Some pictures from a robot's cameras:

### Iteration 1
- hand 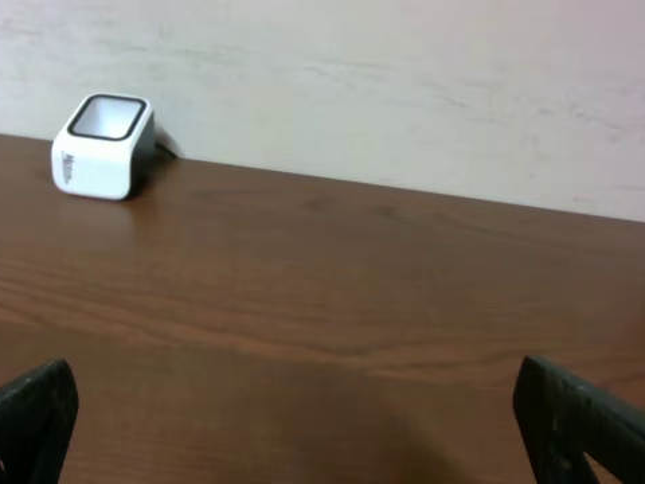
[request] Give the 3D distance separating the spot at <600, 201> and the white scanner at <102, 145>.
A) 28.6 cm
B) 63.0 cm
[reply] B
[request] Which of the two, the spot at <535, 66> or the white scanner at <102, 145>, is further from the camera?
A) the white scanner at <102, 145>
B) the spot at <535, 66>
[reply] B
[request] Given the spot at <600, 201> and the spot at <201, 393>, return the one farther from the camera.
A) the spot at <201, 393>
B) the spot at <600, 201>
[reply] B
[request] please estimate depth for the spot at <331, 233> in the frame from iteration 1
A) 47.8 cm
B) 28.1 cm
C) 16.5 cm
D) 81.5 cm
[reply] A
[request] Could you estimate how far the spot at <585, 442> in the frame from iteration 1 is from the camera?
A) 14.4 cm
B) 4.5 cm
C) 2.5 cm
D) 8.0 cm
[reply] D

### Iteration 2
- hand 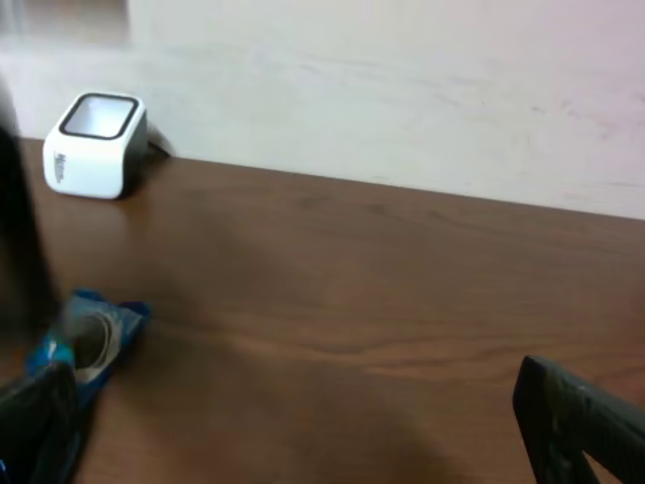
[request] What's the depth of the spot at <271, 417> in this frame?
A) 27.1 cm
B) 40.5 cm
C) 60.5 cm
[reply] A

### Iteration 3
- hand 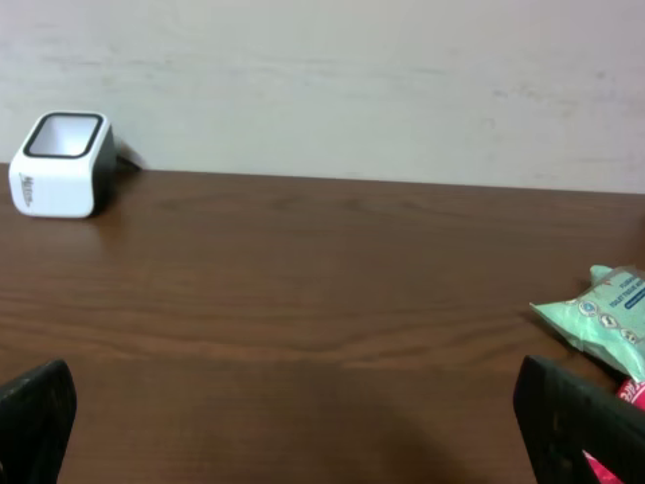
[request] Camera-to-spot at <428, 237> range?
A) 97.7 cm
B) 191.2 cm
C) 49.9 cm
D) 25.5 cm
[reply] C
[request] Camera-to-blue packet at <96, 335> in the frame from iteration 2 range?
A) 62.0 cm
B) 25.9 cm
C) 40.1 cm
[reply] B
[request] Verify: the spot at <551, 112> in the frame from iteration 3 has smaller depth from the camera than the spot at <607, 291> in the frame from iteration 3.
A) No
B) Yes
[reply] A
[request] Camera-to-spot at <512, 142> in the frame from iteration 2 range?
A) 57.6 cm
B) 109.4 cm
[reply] A
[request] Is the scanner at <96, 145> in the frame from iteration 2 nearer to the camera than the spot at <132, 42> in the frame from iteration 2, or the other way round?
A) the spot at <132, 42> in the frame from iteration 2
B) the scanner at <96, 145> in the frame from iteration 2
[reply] B
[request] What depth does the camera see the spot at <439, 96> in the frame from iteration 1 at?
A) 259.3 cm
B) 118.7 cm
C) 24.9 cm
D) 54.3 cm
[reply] D
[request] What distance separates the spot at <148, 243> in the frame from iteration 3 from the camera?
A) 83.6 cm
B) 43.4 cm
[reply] B
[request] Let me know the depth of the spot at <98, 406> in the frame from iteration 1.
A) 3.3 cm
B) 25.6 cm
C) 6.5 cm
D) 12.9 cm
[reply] B
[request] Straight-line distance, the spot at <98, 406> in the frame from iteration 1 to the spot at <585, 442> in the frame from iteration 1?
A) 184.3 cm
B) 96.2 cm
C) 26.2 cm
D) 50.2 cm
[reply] C
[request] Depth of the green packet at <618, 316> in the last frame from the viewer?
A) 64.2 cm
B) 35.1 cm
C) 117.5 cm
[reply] B
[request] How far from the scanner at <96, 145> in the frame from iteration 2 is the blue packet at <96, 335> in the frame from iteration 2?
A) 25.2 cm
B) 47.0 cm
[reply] A
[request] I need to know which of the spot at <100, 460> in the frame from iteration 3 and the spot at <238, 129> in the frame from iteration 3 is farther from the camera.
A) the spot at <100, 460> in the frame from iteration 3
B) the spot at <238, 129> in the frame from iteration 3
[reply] B
